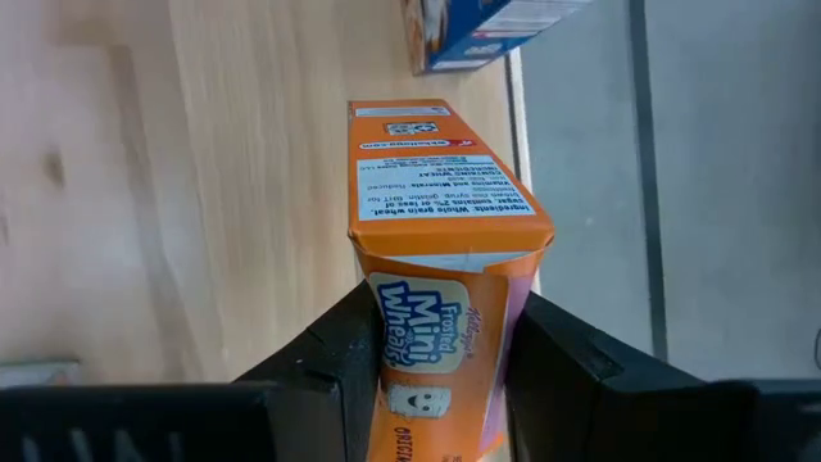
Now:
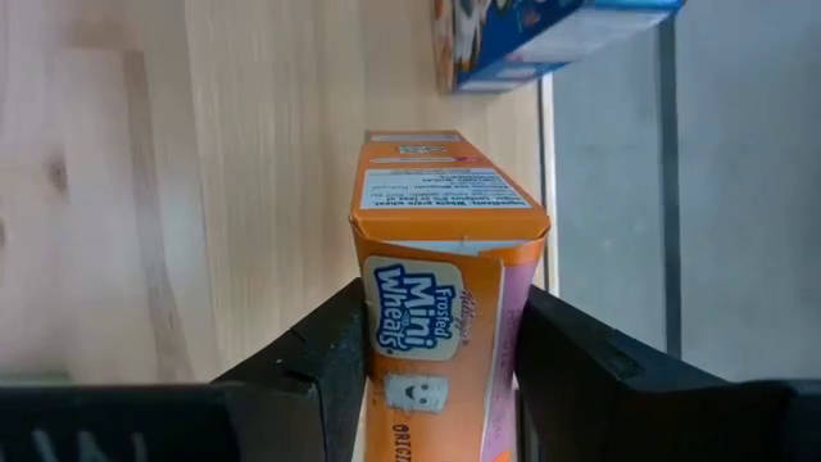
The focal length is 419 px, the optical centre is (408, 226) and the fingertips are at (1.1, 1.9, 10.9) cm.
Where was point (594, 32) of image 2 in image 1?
[549, 6]
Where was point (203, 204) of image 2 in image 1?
[199, 192]
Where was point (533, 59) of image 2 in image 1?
[496, 34]
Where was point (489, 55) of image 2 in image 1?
[455, 33]
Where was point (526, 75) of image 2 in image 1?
[493, 51]
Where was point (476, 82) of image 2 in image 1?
[446, 62]
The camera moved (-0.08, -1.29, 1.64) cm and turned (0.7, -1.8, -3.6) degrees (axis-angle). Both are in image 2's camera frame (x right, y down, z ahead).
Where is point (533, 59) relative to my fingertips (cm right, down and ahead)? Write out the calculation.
Match in image 1: (496, 34)
Lens distortion: small
Corrected for the turn = (496, 34) rotated by (-0.7, 1.8, 3.6) degrees = (521, 45)
Parallax in y = 45 - 59 = -14 px
Pixels from centre = 45 - 226 = -181 px
Depth = (focal length * move down - pixels from centre * move ahead) / parallax = (419 * (-1.29) - (-181) * 1.64) / (-14) = (-540.51 - (-296.84)) / (-14) = -243.67 / (-14) = 17.4 cm
Right of the camera = (x - centre x) * depth / focal length = (533 - 408) * 17.4 / 419 = 5.2 cm
Down from the camera = (y - centre y) * depth / focal length = (59 - 226) * 17.4 / 419 = -6.9 cm
From the fingertips = (right, down, depth) - fingertips = (5.2, -6.9, 17.4) - (1.1, 1.9, 10.9) = (4.1, -8.8, 6.5) cm
Would the fingertips close on that exact spot? no
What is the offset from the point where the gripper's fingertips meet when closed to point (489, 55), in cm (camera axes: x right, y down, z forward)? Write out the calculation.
Match in image 1: (455, 33)
Lens distortion: small
Corrected for the turn = (455, 33) rotated by (-0.7, 1.8, 3.6) degrees = (480, 42)
Parallax in y = 42 - 55 = -13 px
Pixels from centre = 42 - 226 = -184 px
Depth = (focal length * move down - pixels from centre * move ahead) / parallax = (419 * (-1.29) - (-184) * 1.64) / (-13) = (-540.51 - (-301.76)) / (-13) = -238.75 / (-13) = 18.4 cm
Right of the camera = (x - centre x) * depth / focal length = (489 - 408) * 18.4 / 419 = 3.6 cm
Down from the camera = (y - centre y) * depth / focal length = (55 - 226) * 18.4 / 419 = -7.5 cm
From the fingertips = (right, down, depth) - fingertips = (3.6, -7.5, 18.4) - (1.1, 1.9, 10.9) = (2.5, -9.4, 7.5) cm
Would the fingertips close on that exact spot? no
